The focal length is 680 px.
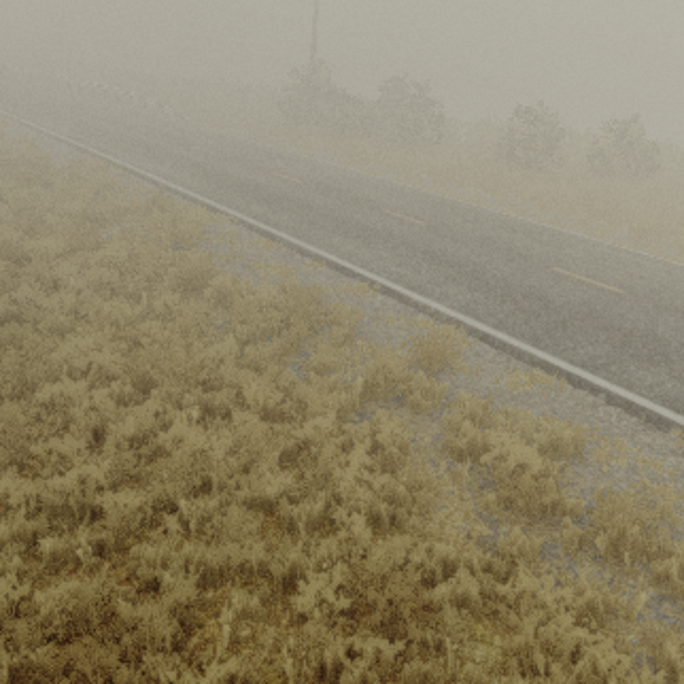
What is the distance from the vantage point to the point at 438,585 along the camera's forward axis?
6349mm

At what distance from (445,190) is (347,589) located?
724 inches

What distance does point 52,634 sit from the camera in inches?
238

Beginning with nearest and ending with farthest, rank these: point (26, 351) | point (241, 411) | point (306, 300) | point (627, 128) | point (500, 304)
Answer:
1. point (241, 411)
2. point (26, 351)
3. point (306, 300)
4. point (500, 304)
5. point (627, 128)

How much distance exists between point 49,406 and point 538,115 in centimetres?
2388

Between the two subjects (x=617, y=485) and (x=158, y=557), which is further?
(x=617, y=485)

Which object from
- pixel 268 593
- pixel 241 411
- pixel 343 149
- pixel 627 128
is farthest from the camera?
pixel 343 149

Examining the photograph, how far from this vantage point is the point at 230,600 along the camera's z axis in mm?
6243

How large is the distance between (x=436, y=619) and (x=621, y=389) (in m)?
5.14

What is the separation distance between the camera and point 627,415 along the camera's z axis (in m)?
9.22

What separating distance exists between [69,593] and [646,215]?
60.0 ft

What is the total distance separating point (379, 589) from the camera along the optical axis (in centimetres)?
626

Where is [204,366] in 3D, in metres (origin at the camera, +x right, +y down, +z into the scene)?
(-1.93, 0.29, 10.10)

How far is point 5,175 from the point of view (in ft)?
67.3

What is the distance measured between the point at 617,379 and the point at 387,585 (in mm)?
5728

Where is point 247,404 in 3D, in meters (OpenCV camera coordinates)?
(-1.18, 0.76, 9.09)

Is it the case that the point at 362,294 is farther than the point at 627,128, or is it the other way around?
the point at 627,128

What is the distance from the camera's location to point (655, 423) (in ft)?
29.5

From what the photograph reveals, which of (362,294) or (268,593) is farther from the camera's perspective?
(362,294)

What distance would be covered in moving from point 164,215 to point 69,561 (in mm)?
11305

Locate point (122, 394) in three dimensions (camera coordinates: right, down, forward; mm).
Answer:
(-2794, 611, 9203)

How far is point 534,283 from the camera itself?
529 inches
